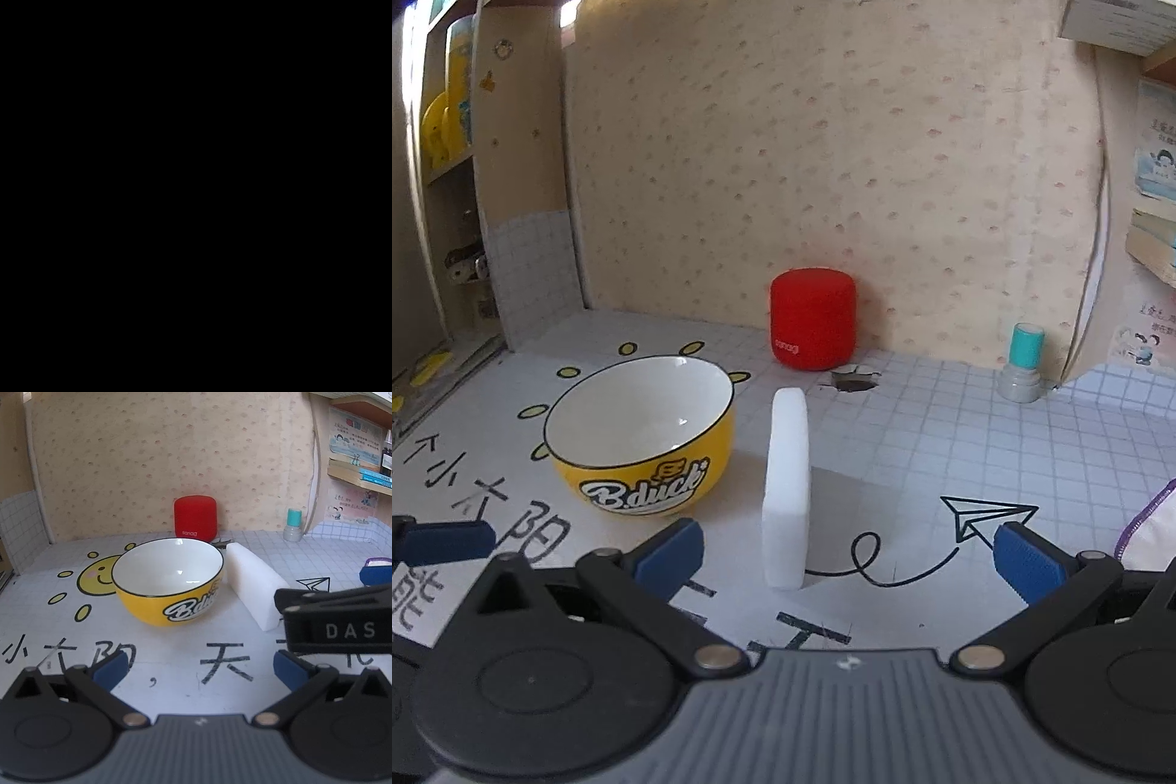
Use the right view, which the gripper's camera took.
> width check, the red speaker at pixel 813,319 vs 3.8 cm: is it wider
yes
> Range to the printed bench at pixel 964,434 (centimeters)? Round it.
Around 33 cm.
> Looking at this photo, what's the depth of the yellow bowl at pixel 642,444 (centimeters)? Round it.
I'd estimate 27 cm.
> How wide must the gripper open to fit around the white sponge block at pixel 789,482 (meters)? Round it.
Approximately 0.02 m.
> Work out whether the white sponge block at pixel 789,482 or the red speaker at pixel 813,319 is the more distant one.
That's the red speaker.
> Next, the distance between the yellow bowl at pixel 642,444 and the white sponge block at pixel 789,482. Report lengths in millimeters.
That's roughly 133 mm.
